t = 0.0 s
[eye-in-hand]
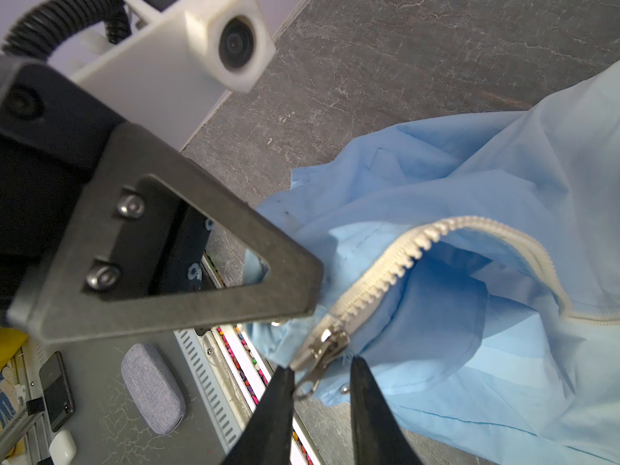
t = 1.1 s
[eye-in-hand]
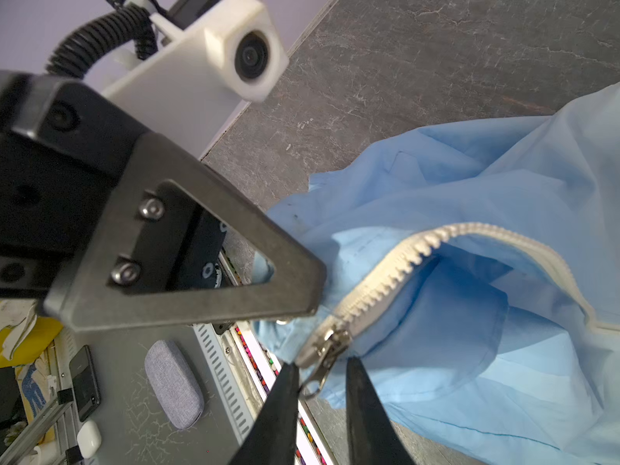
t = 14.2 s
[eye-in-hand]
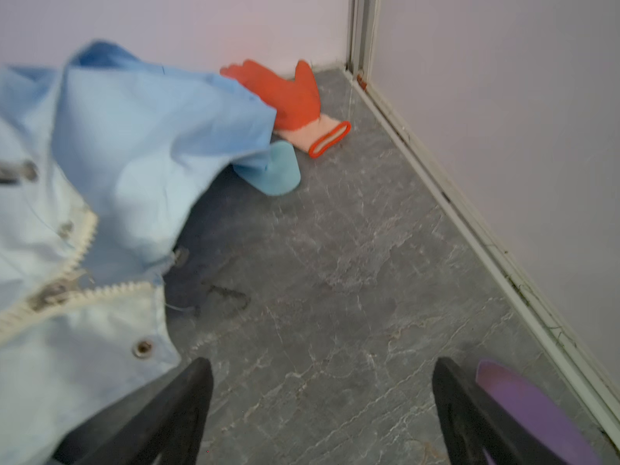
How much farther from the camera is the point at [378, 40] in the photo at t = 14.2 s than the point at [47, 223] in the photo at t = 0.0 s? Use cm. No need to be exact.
29cm
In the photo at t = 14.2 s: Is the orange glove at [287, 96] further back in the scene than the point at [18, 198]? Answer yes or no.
yes
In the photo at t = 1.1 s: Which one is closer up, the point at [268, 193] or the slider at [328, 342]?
the slider at [328, 342]
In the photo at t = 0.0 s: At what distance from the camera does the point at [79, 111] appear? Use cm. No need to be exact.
roughly 8cm
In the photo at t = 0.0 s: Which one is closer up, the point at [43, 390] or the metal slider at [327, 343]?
the metal slider at [327, 343]
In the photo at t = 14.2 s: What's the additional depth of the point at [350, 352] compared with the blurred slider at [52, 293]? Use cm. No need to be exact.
roughly 7cm
